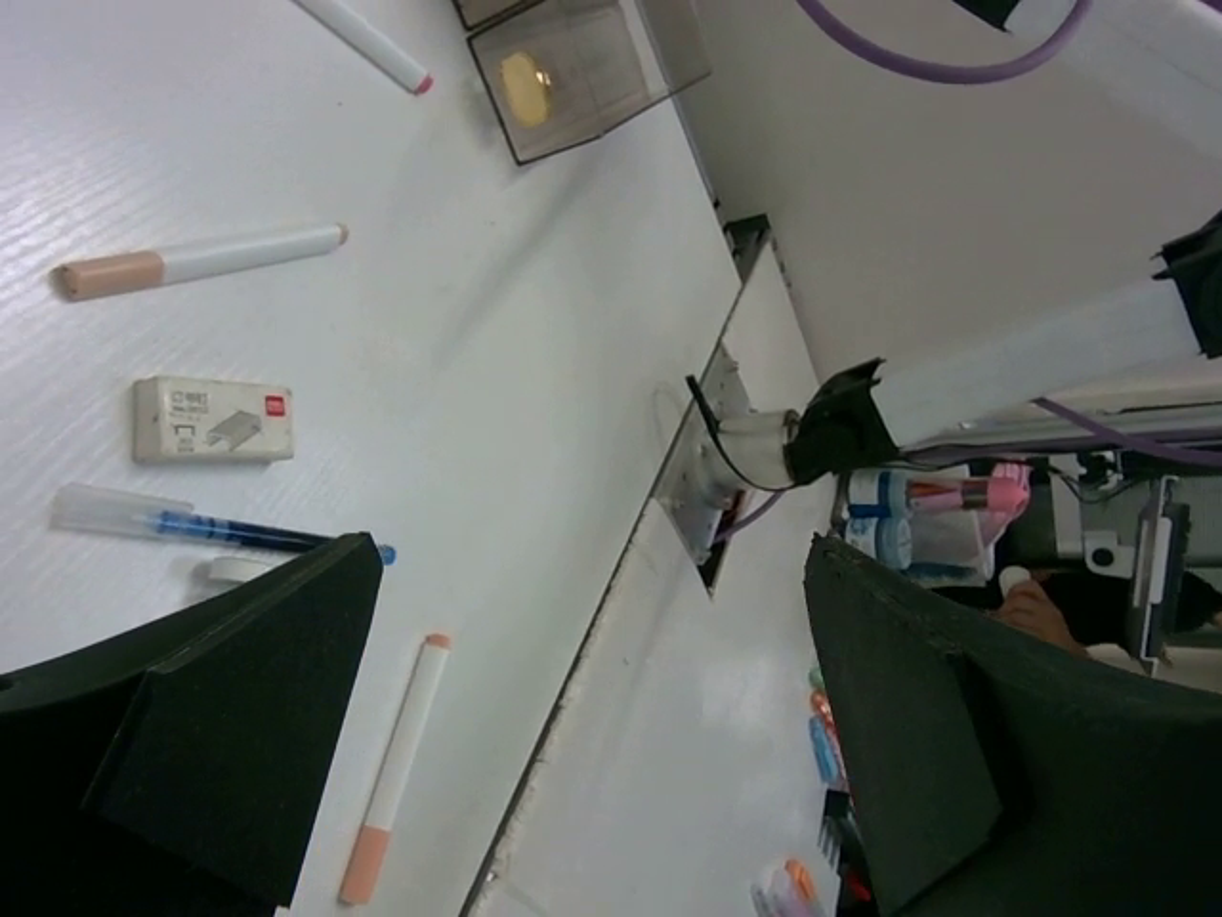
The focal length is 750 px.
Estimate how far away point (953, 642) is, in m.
0.089
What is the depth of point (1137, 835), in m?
0.057
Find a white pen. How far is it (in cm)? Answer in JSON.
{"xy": [128, 272], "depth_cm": 26.7}
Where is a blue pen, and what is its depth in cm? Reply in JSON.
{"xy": [83, 507], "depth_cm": 25.5}
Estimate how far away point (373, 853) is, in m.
0.337
